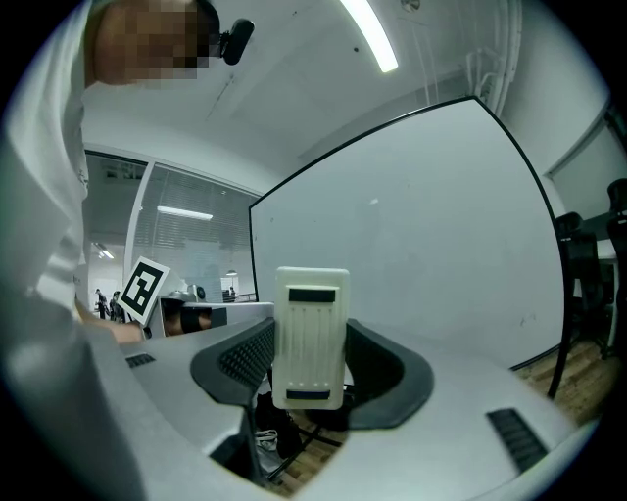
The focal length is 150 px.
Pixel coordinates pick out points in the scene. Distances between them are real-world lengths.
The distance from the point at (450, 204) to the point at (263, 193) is 1.9 m.
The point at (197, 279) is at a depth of 1.0 m.
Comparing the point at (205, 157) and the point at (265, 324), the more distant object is the point at (205, 157).
